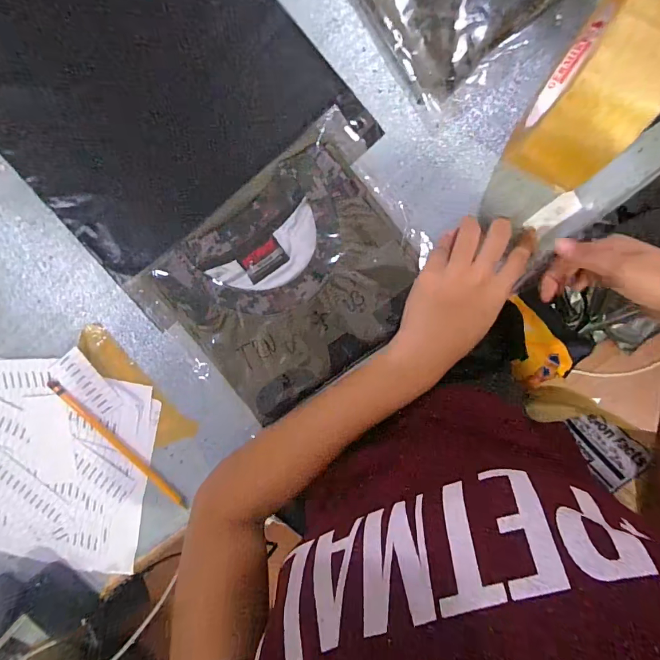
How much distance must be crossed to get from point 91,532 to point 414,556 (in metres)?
0.386

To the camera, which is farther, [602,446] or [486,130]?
[602,446]

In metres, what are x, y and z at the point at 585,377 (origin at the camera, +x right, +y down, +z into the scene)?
(0.692, 0.128, 1.067)

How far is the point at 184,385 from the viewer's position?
392 millimetres

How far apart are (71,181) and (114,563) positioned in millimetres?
393

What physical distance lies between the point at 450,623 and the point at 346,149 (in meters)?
0.337

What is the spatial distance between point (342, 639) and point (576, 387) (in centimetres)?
111.8

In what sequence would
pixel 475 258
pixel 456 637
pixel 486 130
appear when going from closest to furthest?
pixel 456 637 → pixel 475 258 → pixel 486 130

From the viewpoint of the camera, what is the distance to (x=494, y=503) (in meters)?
0.207

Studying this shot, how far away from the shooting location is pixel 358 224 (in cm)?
34.7

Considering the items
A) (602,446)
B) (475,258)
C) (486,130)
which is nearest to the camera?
(475,258)

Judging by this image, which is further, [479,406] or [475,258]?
[479,406]

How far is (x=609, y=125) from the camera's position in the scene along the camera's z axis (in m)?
0.234

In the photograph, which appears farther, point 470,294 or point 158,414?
point 158,414

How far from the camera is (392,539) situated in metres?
0.218

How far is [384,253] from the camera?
35.1 cm

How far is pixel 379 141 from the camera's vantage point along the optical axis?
1.142 ft

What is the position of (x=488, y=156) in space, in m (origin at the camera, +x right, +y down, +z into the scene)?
(0.138, -0.151, 0.342)

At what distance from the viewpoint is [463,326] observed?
0.312 m

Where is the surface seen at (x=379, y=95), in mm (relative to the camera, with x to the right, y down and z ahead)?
(43, -204, 342)

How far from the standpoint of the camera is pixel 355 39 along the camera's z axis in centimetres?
33.6

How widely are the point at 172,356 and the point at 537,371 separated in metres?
0.503

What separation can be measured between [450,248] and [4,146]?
41.1 centimetres
